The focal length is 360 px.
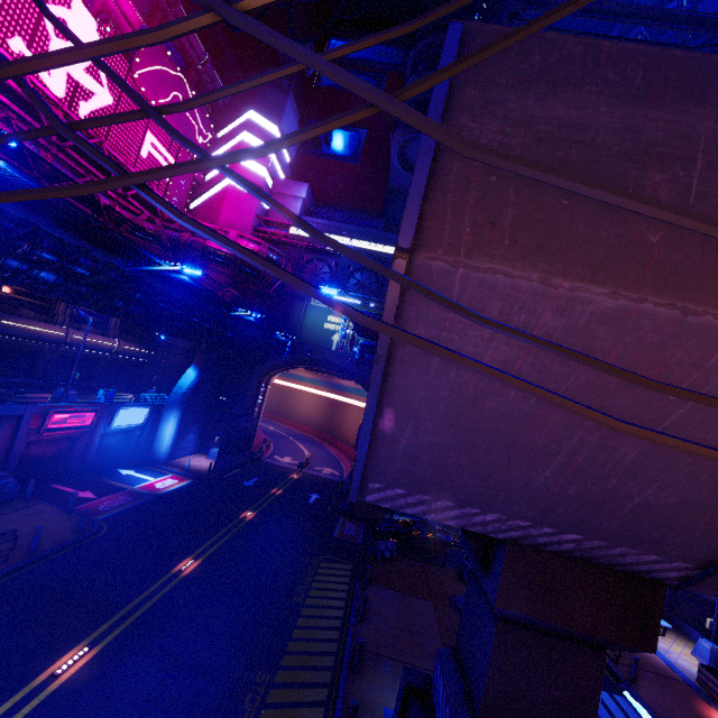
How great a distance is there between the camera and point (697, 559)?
5.61 metres

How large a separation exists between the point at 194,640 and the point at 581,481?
13.9m

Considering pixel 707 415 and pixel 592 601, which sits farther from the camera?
pixel 592 601

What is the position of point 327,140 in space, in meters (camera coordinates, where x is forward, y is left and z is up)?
(49.09, 4.37, 29.84)

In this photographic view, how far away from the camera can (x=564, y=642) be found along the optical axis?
21.5 ft

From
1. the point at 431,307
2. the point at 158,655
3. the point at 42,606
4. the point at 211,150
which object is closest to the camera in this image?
the point at 431,307

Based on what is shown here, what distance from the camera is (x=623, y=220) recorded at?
3.56 m

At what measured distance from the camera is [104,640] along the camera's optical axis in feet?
37.8

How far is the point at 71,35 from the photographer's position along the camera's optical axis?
1532 millimetres

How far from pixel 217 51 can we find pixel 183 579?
181ft

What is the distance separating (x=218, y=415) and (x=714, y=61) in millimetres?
37764

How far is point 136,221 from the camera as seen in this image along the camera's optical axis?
2595 centimetres

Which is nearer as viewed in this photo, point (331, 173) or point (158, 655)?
point (158, 655)

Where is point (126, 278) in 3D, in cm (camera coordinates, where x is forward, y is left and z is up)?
(1658, 1075, 370)

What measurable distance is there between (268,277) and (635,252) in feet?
102

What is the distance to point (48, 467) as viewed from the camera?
22.2 metres

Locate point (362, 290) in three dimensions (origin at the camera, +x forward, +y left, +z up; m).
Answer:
(39.09, -0.43, 7.51)

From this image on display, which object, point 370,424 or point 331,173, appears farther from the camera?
point 331,173

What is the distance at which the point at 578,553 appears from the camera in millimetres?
6219

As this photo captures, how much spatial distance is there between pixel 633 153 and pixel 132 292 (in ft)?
61.9

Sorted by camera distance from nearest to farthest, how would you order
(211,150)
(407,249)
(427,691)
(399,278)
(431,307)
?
(399,278) < (407,249) < (431,307) < (427,691) < (211,150)

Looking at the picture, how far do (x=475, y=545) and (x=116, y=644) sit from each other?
12210mm

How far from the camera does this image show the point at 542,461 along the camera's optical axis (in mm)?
5055
